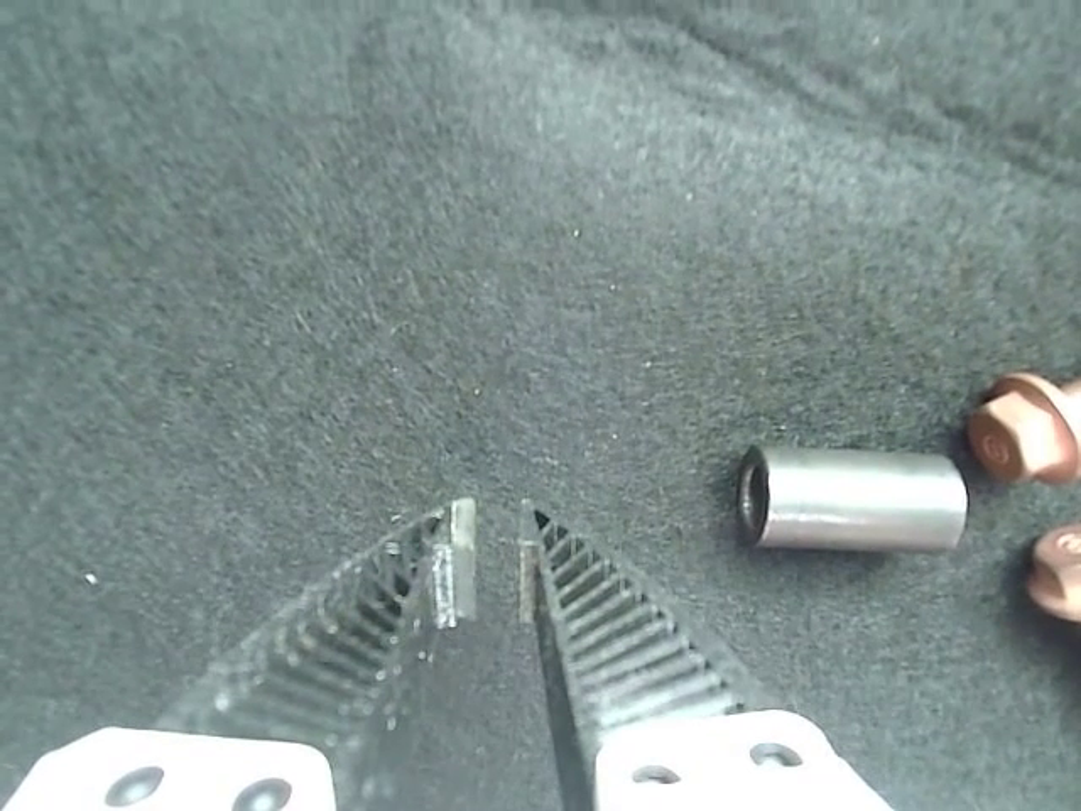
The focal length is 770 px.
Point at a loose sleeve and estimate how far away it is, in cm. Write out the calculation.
Position in the image: (855, 500)
Endpoints: (850, 549), (855, 450)
Size in the image = sqrt((855 - 850)^2 + (549 - 450)^2) = 99 px
True size: about 1.6 cm
Distance from the camera = focal length * true size / size in the image = 770 * 1.6 / 99 = 12.4 cm
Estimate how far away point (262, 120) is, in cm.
12.6
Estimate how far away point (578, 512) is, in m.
0.134
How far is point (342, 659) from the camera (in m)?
0.089
